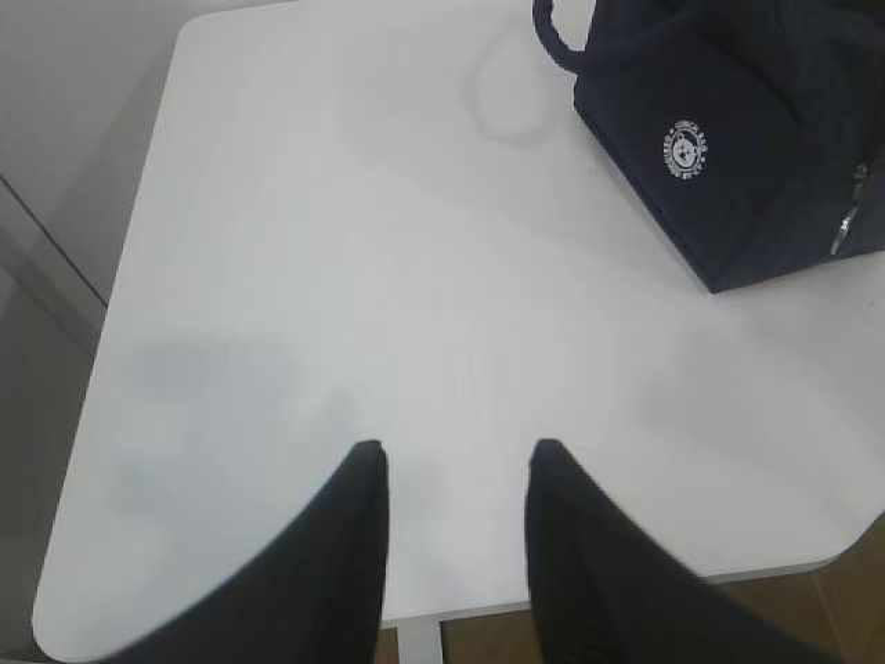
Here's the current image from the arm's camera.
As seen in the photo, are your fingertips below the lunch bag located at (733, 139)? yes
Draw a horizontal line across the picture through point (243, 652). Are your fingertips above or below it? above
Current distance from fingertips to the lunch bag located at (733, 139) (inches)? 12.7 in
